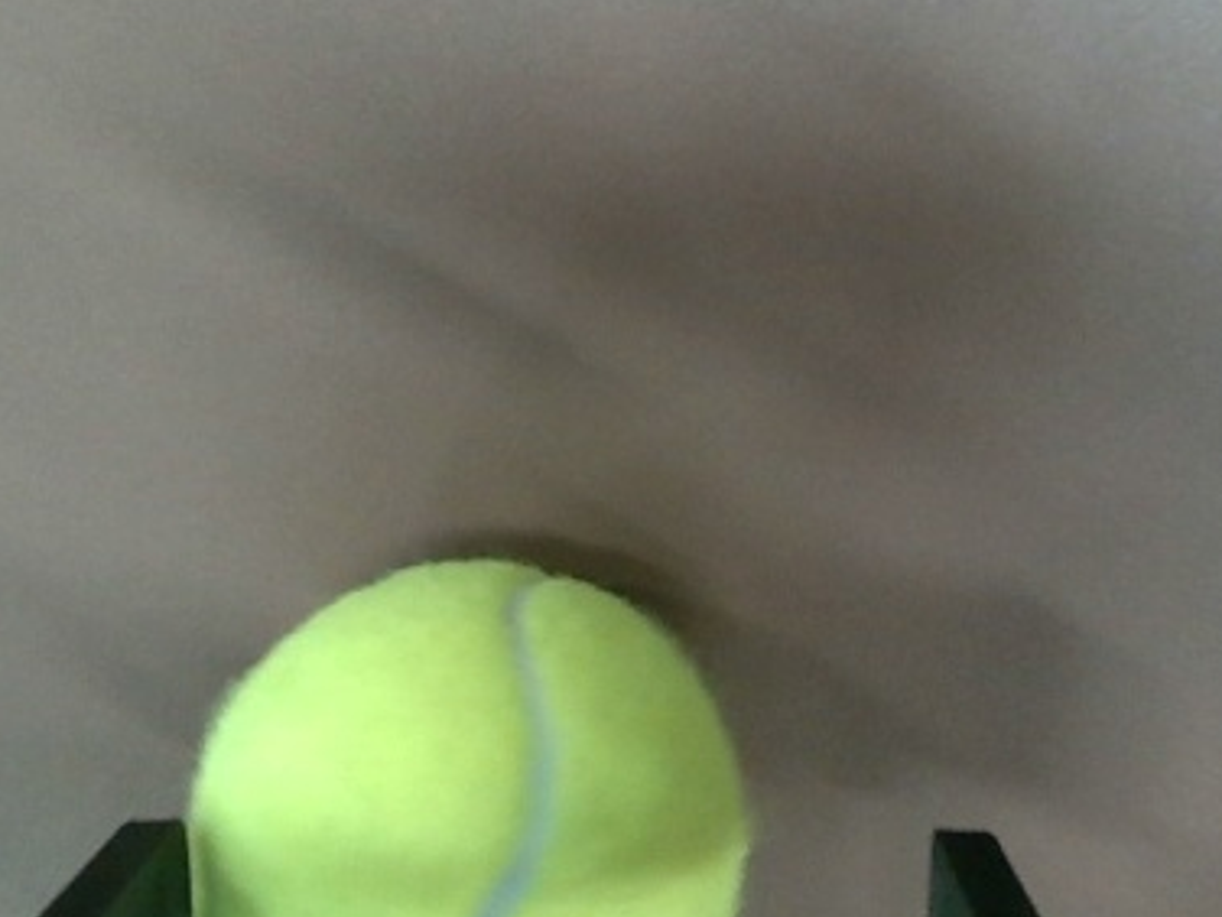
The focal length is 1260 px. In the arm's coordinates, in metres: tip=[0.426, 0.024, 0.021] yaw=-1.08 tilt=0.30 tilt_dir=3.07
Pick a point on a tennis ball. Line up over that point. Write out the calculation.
Tennis ball: at (469, 821)
Where the gripper would land: (572, 859)
Offset right in the image ≈ -0.006 m
Offset up in the image ≈ 0.023 m
Image right, in the arm's axes = (cos(yaw), sin(yaw)) = (cos(-1.08), sin(-1.08)) = (0.471, -0.882)
Image up, in the arm's axes = (-sin(yaw), cos(yaw)) = (0.882, 0.471)
Move = offset right × image right + offset up × image up = -0.006 × (0.471, -0.882) + 0.023 × (0.882, 0.471) = (0.017, 0.016) m
New position = tip + move = (0.426, 0.024) + (0.017, 0.016) = (0.443, 0.040) m
Distance to move = √(0.017² + 0.016²) = 0.023 m
Already lined up (within 0.02 m)? 0.023 ≥ 0.02, so no
